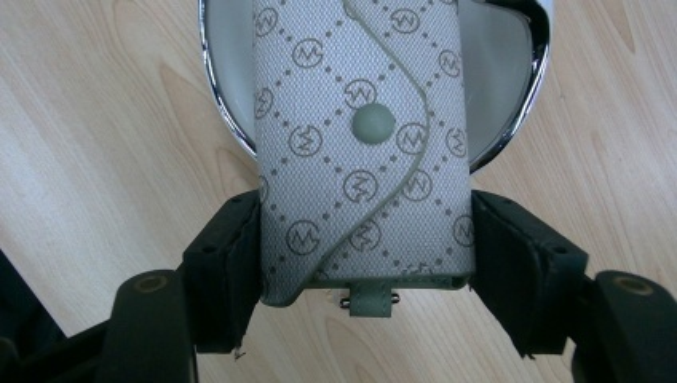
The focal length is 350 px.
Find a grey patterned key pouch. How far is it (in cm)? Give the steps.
Location: (360, 107)
Endpoints: (259, 160), (465, 151)
Apparent size = sqrt((465 - 259)^2 + (160 - 151)^2) = 206 px
Physical size: about 5.1 cm
Distance from the camera = focal length * physical size / apparent size = 350 * 5.1 / 206 = 8.7 cm
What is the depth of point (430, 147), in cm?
8.5
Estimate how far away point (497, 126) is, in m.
0.123
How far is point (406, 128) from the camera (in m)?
0.085
